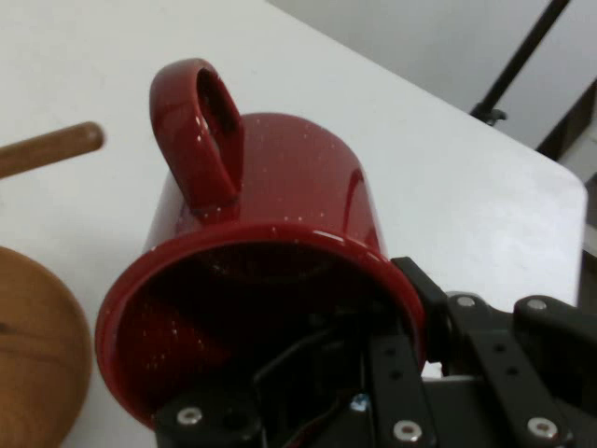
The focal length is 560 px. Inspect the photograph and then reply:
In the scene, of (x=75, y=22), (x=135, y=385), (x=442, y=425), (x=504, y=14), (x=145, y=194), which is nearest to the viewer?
(x=442, y=425)

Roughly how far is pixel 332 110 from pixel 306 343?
1.277 ft

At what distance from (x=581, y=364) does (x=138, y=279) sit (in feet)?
0.349

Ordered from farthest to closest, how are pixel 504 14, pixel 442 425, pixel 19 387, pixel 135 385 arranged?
pixel 504 14, pixel 19 387, pixel 135 385, pixel 442 425

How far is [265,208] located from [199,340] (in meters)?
0.080

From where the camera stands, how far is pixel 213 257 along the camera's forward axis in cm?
22.1

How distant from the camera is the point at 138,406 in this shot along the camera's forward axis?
16.1 cm

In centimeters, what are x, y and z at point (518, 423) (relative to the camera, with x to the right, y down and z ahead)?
(3.6, 3.3, 9.4)

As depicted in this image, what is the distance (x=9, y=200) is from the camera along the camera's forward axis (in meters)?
0.342

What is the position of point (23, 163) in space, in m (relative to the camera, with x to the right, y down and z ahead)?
(-0.082, -0.018, 0.169)

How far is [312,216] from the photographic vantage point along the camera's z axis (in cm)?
13.9

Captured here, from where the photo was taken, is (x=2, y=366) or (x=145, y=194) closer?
(x=2, y=366)

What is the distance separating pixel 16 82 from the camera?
1.322 ft

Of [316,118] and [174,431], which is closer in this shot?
[174,431]

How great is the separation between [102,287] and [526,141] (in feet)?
2.911

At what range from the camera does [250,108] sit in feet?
1.534

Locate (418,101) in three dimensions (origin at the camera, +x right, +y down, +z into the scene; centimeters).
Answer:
(11.8, -12.1, 56.0)

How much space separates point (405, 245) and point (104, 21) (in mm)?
311

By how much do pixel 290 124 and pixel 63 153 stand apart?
72 mm

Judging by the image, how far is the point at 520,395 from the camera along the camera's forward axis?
0.332ft

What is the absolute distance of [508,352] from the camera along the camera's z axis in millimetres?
116

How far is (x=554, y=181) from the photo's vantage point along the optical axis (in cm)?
55.1
